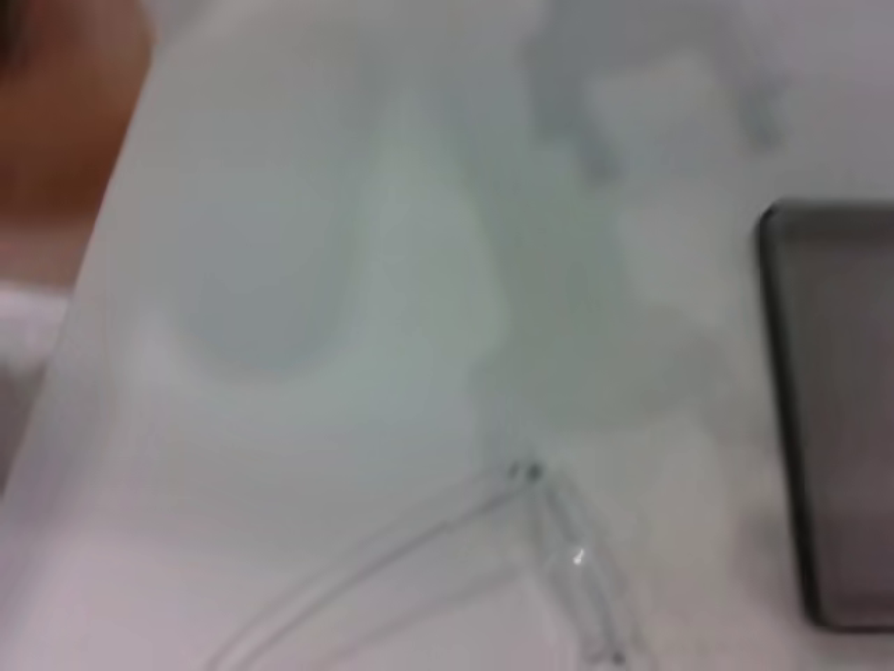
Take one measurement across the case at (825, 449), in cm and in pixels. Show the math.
True size ≈ 17.2 cm
Edge pixels: (825, 201), (825, 628)
Apparent size = 628 - 201 = 427 px
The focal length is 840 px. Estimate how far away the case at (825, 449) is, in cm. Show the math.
Distance = focal length · true size / apparent size = 840 · 17.2 / 427 = 33.8 cm
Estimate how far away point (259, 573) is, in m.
0.306
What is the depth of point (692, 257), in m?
0.355
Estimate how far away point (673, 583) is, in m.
0.311
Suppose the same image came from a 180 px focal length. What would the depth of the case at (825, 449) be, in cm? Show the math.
Distance = focal length · true size / apparent size = 180 · 17.2 / 427 = 7.3 cm
